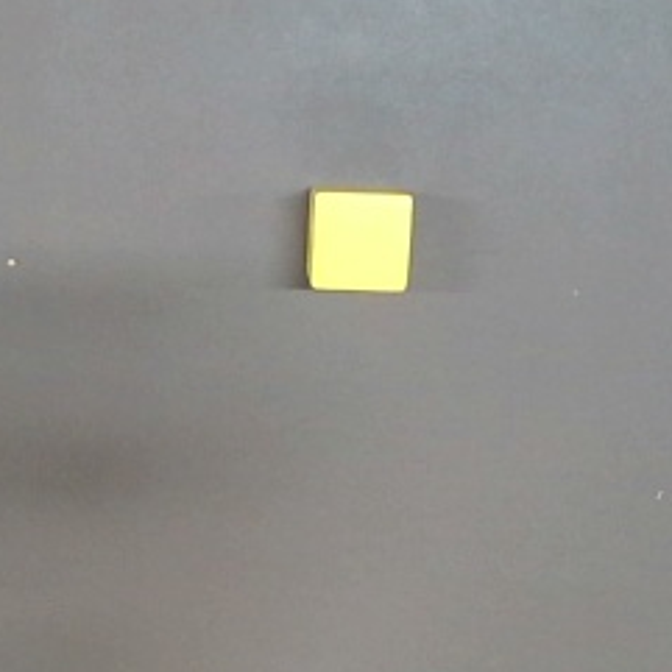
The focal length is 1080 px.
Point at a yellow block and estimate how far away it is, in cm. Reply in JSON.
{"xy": [361, 230], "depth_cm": 54.9}
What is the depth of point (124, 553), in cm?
64.1
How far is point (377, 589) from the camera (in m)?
0.638
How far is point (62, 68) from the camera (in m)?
0.583
